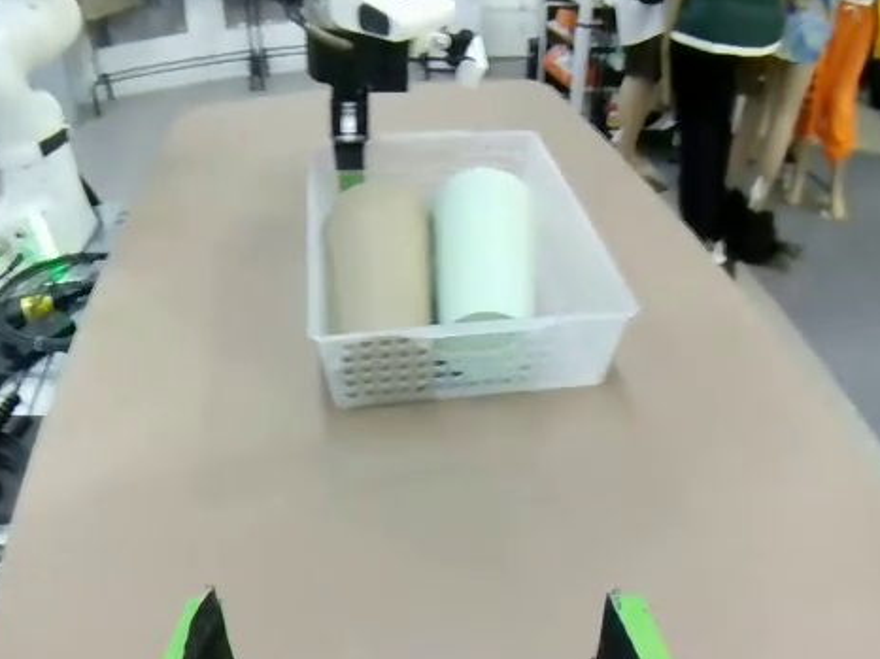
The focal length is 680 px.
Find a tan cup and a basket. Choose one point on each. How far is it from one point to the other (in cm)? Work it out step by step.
Tan cup: at (378, 255), depth ~ 46.3 cm
Basket: at (467, 359), depth ~ 44.0 cm
Gap in the image plane ~ 9.4 cm
Depth gap = 46.3 - 44.0 = 2.3 cm
Straight-line distance = sqrt(gap in the image plane**2 + depth gap**2) = sqrt(9.4**2 + 2.3**2) = 9.7 cm
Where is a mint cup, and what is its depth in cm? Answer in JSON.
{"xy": [482, 246], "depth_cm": 47.8}
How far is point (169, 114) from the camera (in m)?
3.267
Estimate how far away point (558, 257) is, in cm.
56.9
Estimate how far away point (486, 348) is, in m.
0.431
